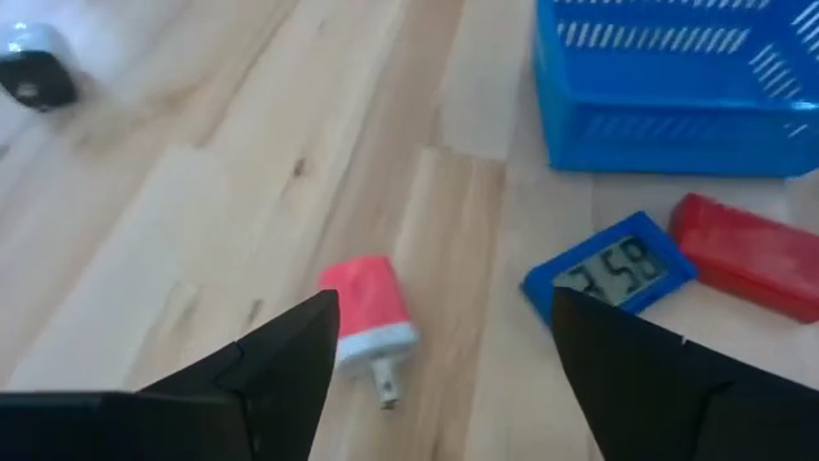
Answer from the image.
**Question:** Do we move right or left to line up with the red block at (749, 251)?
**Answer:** right

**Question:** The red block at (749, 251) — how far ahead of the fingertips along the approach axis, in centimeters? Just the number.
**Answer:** 6.4

